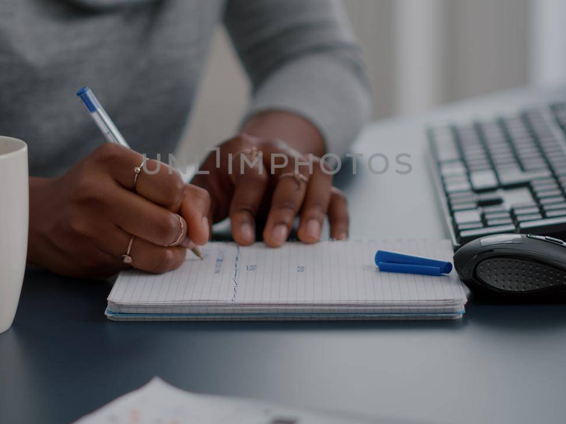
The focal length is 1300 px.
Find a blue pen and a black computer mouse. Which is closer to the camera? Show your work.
Blue pen: at (109, 127), depth ≈ 78.9 cm
Black computer mouse: at (531, 269), depth ≈ 71.0 cm
Compare the depths: 71.0 < 78.9
Closer: black computer mouse
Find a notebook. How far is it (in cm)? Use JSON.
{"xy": [291, 285], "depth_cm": 72.9}
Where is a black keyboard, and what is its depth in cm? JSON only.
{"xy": [532, 179], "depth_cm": 87.6}
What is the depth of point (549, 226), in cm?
78.3
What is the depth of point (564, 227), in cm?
78.0
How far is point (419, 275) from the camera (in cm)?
73.8
